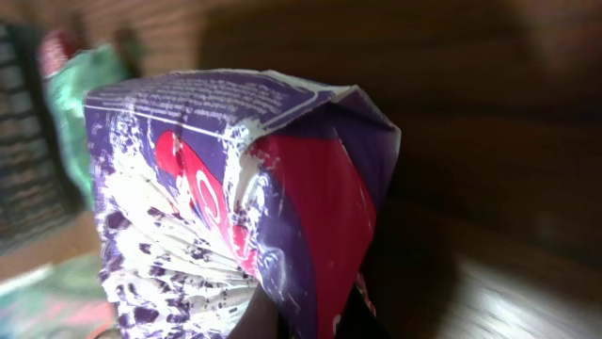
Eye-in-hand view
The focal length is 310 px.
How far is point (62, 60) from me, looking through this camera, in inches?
10.9 in
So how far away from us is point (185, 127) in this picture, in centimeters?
8.0 cm
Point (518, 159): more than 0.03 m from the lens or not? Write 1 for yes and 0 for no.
1
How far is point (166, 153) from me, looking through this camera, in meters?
0.089 m
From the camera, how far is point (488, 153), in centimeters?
7.0 cm
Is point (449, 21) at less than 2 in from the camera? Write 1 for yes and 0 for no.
0
